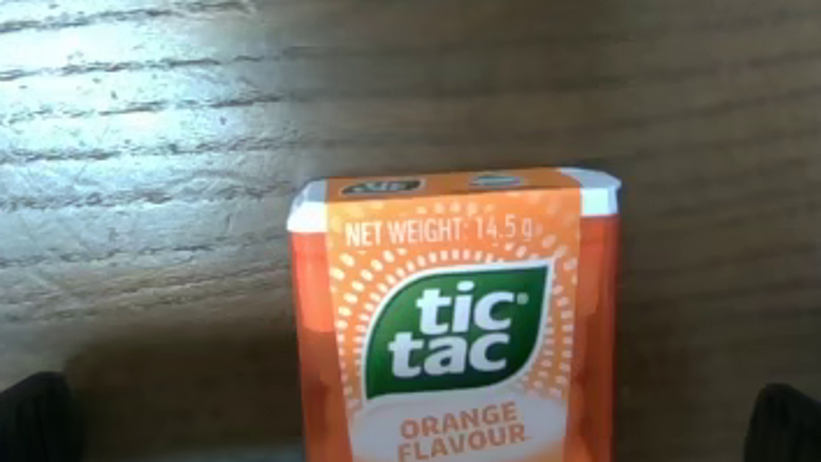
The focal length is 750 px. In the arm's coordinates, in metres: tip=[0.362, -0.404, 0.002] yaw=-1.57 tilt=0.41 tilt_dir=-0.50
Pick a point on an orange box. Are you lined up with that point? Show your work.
Orange box: at (451, 263)
Where the gripper would land: (398, 429)
Error right in the image: about 0.004 m
Error up in the image: about 0.024 m
Image right, in the arm's axes = (cos(yaw), sin(yaw)) = (cos(-1.57), sin(-1.57)) = (0.001, -1.000)
Image up, in the arm's axes = (-sin(yaw), cos(yaw)) = (1.000, 0.001)
Move = error right * image right + error up * image up = 0.004 * (0.001, -1.000) + 0.024 * (1.000, 0.001) = (0.024, -0.004) m
Target = tip + move = (0.362, -0.404) + (0.024, -0.004) = (0.386, -0.408) m
Distance to move = sqrt(0.024^2 + (-0.004)^2) = 0.024 m
Lined up (within 0.02 m)? 0.024 >= 0.02, so no
